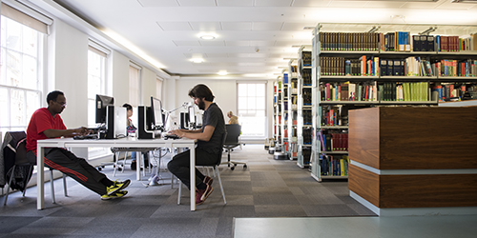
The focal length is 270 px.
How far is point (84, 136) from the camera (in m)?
2.98
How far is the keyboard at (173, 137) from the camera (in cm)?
296.7
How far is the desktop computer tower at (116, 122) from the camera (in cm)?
305.9
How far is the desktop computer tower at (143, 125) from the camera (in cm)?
303.3
